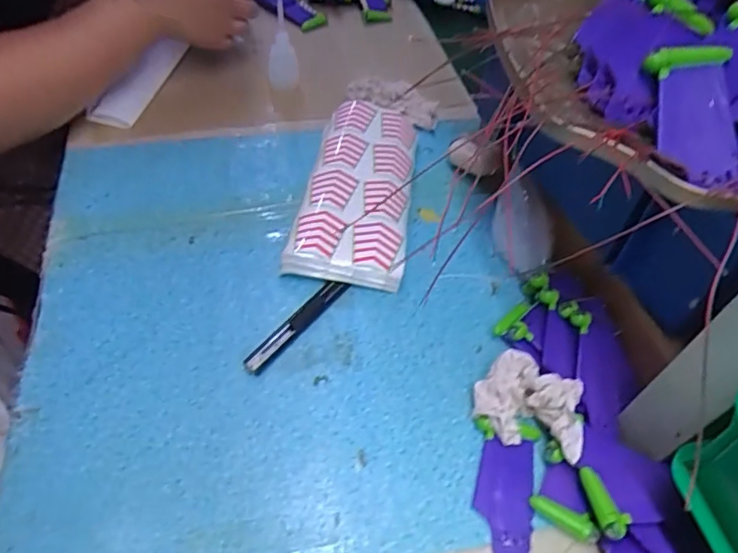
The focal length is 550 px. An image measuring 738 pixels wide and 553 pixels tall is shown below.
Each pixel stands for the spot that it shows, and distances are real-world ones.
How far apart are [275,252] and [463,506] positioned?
0.25 m

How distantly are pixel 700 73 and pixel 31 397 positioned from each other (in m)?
0.46

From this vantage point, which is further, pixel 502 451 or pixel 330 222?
pixel 330 222

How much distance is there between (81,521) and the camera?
32.8 cm

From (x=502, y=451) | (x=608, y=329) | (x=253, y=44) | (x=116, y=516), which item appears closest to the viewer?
(x=116, y=516)

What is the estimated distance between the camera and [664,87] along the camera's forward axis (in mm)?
304

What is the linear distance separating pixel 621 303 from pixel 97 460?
0.38 meters

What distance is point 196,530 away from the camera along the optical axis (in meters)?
0.33

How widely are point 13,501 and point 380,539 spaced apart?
0.23 metres

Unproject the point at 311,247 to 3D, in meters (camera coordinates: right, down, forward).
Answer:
(-0.046, -0.023, 0.444)

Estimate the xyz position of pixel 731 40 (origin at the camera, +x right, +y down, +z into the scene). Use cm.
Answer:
(20.6, -13.4, 31.3)

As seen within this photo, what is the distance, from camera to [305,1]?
72.8cm

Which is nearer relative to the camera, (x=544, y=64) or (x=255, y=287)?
(x=544, y=64)

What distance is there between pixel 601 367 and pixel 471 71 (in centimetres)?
23.0

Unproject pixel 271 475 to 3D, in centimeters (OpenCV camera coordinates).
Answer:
(-6.4, 13.0, 35.8)

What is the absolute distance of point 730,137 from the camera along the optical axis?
0.954 ft

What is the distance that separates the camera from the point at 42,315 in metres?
0.41

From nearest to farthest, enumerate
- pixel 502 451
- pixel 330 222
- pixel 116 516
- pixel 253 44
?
pixel 116 516, pixel 502 451, pixel 330 222, pixel 253 44

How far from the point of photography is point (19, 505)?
13.10 inches

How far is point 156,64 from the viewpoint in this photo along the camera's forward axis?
24.09 inches

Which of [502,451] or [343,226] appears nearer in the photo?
[502,451]

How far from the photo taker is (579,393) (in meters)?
0.38

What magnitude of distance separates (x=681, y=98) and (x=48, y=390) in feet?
1.44
